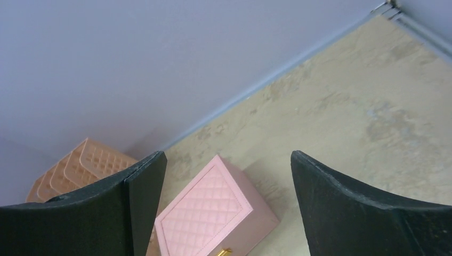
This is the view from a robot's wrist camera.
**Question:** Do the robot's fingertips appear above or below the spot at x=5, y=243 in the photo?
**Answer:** above

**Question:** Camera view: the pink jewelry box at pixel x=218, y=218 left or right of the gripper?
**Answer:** left

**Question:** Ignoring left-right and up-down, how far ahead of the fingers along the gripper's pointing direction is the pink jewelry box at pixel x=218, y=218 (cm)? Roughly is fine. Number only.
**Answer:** 7

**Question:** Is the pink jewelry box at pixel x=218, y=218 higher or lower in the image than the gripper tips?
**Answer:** lower

